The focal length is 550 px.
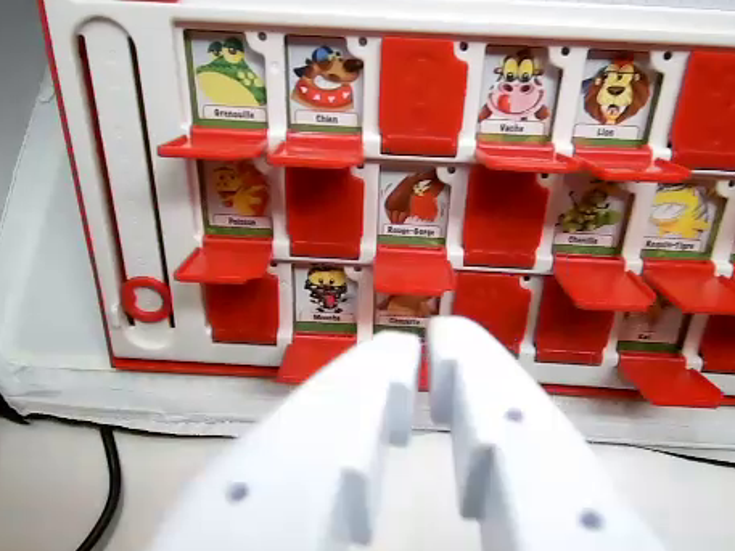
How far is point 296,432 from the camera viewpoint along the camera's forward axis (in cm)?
7.3

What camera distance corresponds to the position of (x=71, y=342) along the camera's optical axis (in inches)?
9.46

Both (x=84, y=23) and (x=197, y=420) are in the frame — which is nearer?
(x=84, y=23)

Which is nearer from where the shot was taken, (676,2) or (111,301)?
(676,2)

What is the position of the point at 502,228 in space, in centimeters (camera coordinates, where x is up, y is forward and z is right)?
(1.7, 20.0, 4.8)

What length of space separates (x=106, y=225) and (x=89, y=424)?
0.094m

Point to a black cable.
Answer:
[92, 538]

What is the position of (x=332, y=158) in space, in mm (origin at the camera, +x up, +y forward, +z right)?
(35, 167, -11)

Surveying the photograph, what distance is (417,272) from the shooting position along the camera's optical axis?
19.0cm

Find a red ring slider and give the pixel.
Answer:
(145,299)

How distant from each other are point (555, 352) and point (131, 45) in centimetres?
18.6

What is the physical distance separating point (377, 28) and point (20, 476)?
22.5cm

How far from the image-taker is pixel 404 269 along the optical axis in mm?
192

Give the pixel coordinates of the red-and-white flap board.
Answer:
(119, 158)

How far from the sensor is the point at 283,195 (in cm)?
19.9

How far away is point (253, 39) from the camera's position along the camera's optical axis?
0.178m

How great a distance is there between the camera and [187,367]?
0.750 ft

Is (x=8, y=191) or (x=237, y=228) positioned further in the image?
(x=8, y=191)

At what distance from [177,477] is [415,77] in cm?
18.3

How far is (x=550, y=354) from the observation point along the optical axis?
21.9cm
